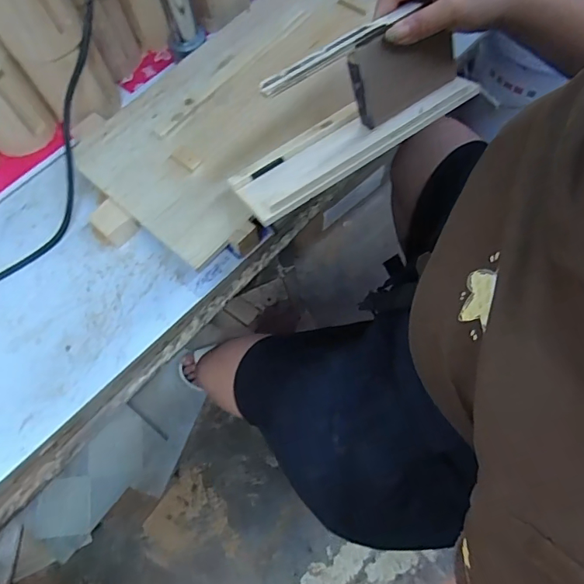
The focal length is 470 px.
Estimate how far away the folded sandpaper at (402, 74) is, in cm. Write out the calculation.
Edges: (354, 95), (452, 40)
Real size ≈ 10.0 cm
Size in the image = √((452 - 354)² + (95 - 40)²) = 112 px
Distance = focal length · real size / size in the image = 470 · 10.0 / 112 = 42.0 cm
